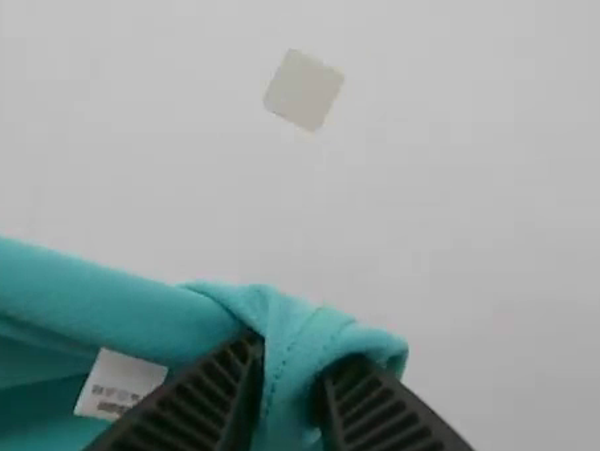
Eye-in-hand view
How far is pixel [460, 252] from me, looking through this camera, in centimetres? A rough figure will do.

About 58cm.

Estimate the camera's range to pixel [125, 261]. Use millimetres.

About 603mm.

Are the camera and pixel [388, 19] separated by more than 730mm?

No.

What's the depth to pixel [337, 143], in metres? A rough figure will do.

About 0.56m.

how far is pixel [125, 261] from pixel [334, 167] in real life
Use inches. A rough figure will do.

About 9in.

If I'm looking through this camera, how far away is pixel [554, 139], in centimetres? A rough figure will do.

About 54cm.

